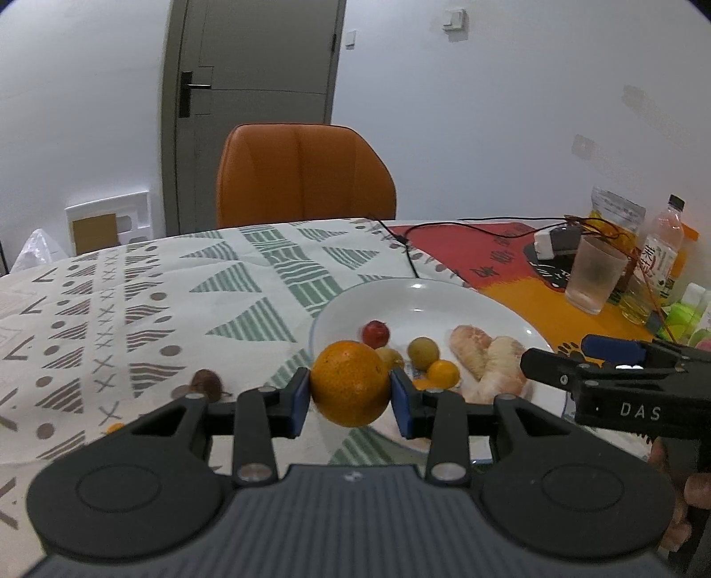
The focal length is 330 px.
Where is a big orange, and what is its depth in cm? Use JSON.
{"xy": [349, 376], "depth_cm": 12.6}
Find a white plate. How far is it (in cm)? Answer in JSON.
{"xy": [416, 307], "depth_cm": 31.4}
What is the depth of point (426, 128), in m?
1.058
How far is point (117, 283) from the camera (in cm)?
31.5
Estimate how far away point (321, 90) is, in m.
1.482
